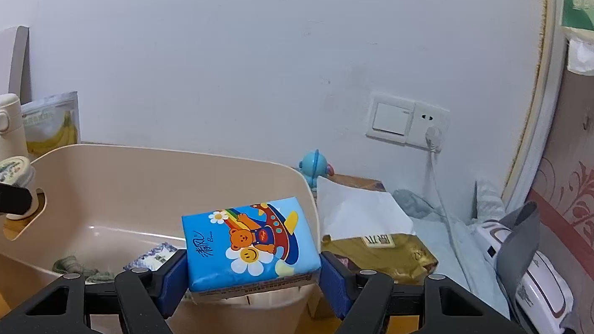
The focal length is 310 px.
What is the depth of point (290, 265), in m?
0.125
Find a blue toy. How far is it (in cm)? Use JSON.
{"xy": [312, 165], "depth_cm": 51.7}
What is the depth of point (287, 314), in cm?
17.1
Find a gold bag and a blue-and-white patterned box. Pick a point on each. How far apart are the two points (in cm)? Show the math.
Gold bag: at (401, 256), depth ~ 29.3 cm
Blue-and-white patterned box: at (254, 249), depth ~ 12.9 cm
Gap in the image plane ~ 15.8 cm
Depth gap = 29.3 - 12.9 = 16.4 cm
Straight-line distance = sqrt(gap in the image plane**2 + depth gap**2) = sqrt(15.8**2 + 16.4**2) = 22.8 cm
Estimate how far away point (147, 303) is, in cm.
7.5
